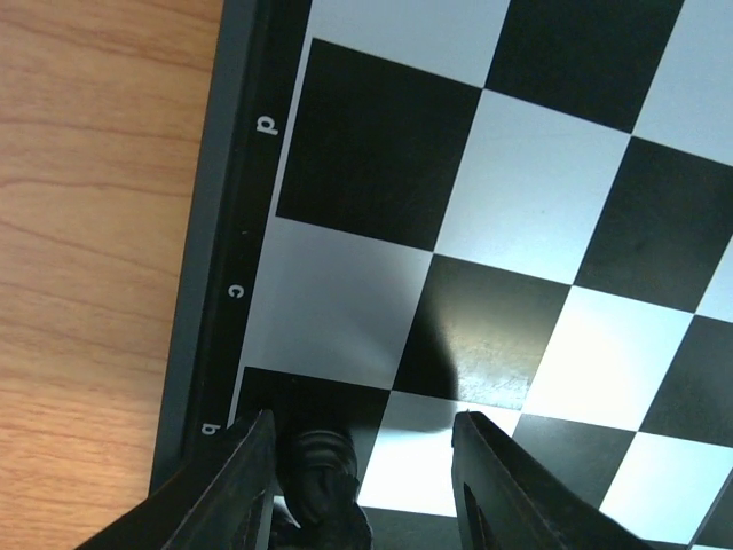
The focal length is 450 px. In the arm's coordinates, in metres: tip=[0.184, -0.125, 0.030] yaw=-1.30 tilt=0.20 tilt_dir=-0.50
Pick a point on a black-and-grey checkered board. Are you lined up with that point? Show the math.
Black-and-grey checkered board: pixel (499, 226)
Going straight down, the gripper lands at: (363, 427)
Error right in the image ~ 0.027 m
Error up in the image ~ 0.044 m
Image right, in the arm's axes = (cos(yaw), sin(yaw)) = (cos(-1.30), sin(-1.30)) = (0.267, -0.964)
Image up, in the arm's axes = (-sin(yaw), cos(yaw)) = (0.964, 0.267)
Move = error right * image right + error up * image up = 0.027 * (0.267, -0.964) + 0.044 * (0.964, 0.267) = (0.050, -0.014) m
Target = tip + move = (0.184, -0.125) + (0.050, -0.014) = (0.234, -0.139) m
Length of the move = sqrt(0.050**2 + (-0.014)**2) = 0.052 m
Lined up (within 0.02 m)? 0.052 >= 0.02, so no
